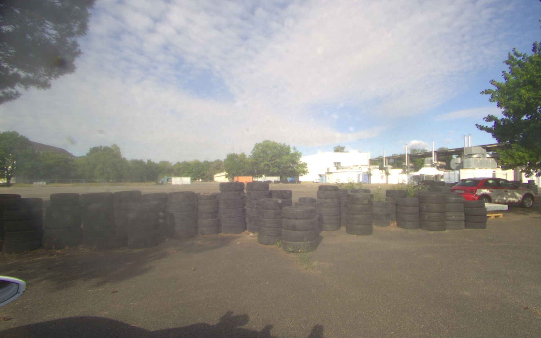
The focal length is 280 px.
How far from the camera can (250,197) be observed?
23.9ft

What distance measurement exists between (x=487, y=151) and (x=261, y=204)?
199ft

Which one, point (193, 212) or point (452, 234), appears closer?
point (193, 212)

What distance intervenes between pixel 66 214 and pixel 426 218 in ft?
30.2

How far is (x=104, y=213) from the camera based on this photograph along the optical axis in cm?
636

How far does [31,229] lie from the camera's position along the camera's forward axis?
5.89 meters

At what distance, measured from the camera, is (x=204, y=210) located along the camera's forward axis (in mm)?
7039

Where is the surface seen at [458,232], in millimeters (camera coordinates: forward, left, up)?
(7732, -5227, -1560)

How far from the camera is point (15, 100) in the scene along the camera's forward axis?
26.5 feet

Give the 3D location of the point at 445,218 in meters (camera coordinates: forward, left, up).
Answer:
(7.84, -4.95, -1.21)

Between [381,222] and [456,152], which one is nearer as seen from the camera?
[381,222]

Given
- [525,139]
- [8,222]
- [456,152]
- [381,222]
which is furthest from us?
[456,152]

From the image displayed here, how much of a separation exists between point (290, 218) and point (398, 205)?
480cm

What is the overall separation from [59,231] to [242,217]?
13.4 feet

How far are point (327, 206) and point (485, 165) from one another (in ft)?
178

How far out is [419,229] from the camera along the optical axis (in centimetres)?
816

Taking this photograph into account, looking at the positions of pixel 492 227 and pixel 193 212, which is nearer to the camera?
pixel 193 212

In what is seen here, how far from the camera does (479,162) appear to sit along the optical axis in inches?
1887

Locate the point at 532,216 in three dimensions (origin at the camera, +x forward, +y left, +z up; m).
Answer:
(11.09, -10.47, -1.61)

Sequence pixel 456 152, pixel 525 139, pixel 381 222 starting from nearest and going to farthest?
1. pixel 381 222
2. pixel 525 139
3. pixel 456 152

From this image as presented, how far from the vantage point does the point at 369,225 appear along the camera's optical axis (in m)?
7.08

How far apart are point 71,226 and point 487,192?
16.2 metres

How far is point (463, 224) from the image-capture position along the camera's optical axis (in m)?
7.99
